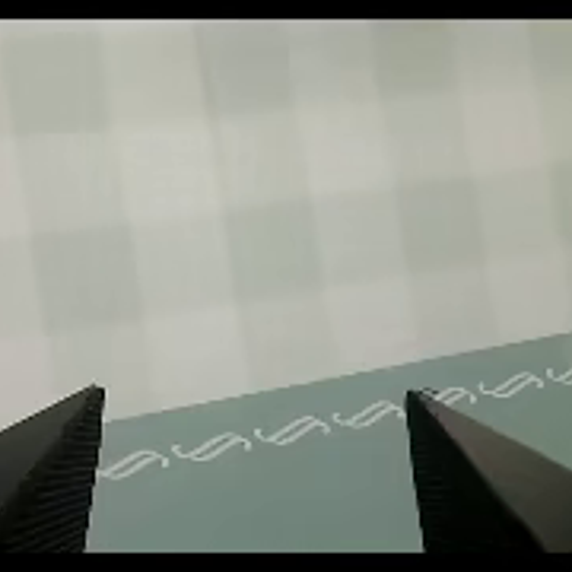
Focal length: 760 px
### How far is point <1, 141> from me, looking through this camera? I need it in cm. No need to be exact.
30

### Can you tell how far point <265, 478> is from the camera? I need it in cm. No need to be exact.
32

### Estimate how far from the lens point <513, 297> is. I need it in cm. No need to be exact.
35

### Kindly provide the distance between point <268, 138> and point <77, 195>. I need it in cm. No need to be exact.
8

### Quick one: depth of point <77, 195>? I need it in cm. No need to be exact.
30

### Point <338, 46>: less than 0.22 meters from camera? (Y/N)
N

